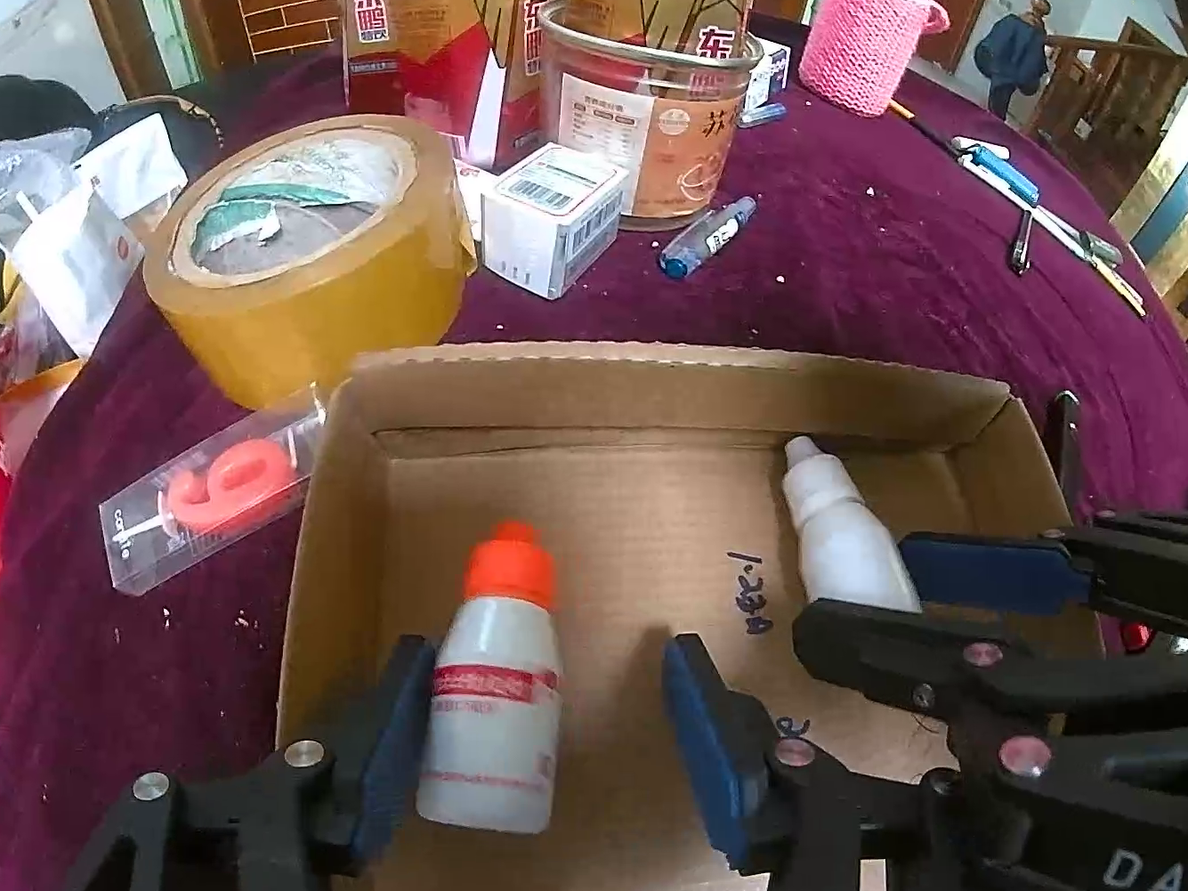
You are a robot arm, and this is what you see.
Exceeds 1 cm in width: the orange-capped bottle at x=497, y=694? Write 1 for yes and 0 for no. 1
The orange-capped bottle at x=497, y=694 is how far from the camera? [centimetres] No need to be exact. 10 cm
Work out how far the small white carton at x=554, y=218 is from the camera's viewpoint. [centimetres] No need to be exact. 15 cm
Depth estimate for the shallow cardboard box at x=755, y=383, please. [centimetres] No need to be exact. 13 cm
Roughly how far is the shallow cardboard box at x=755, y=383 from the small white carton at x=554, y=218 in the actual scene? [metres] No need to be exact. 0.08 m
